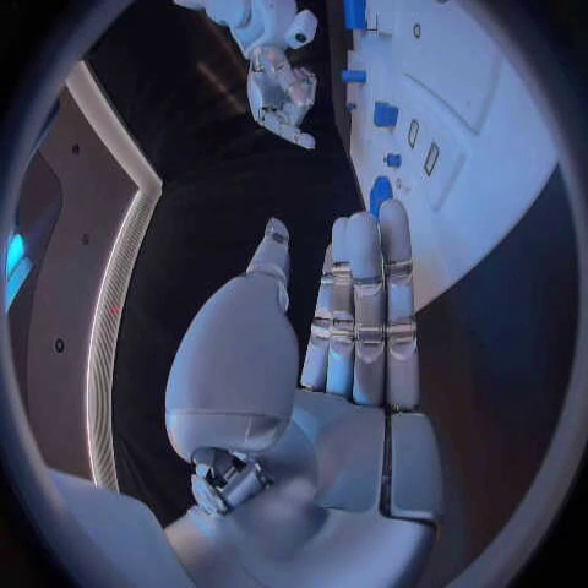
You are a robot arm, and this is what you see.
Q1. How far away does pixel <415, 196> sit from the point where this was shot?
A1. 13.4 centimetres.

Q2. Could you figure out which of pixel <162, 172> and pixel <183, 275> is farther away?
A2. Pixel <162, 172>.

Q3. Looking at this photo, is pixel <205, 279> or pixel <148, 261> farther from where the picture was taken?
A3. Pixel <148, 261>.

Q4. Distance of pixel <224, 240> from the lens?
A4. 89.0 centimetres.

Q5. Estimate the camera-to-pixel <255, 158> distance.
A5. 108.7 centimetres.

